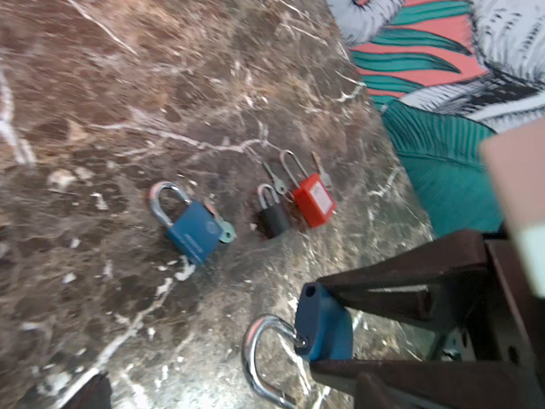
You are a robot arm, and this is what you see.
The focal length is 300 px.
**Question:** Would denying that the shackle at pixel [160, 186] is to the left of the small black padlock at pixel [274, 217] be a mistake?
[1] yes
[2] no
**Answer:** 1

**Question:** If a card slides sideways across the lens and the small black padlock at pixel [274, 217] is still visible after the shackle is hidden, which side did the card come from, right or left?
[1] left
[2] right
**Answer:** 1

**Question:** A robot ignoring depth compares the image sizes of the red padlock at pixel [313, 199] and the shackle. Would it underestimate or overestimate the true size of the red padlock at pixel [313, 199] relative to the shackle?
[1] underestimate
[2] overestimate
**Answer:** 1

**Question:** If depth keying removed only the more distant of the shackle and the red padlock at pixel [313, 199], would the red padlock at pixel [313, 199] stay in the picture?
[1] yes
[2] no
**Answer:** 2

